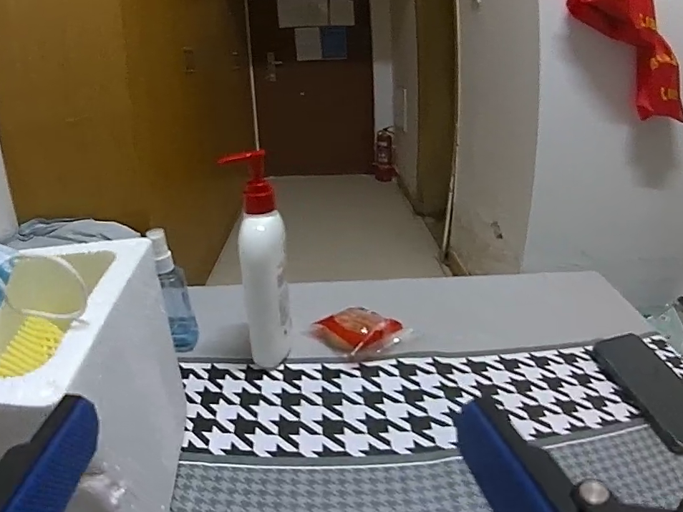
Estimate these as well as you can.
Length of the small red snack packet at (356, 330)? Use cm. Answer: approx. 7.7 cm
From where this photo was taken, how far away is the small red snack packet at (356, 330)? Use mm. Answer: approx. 421 mm
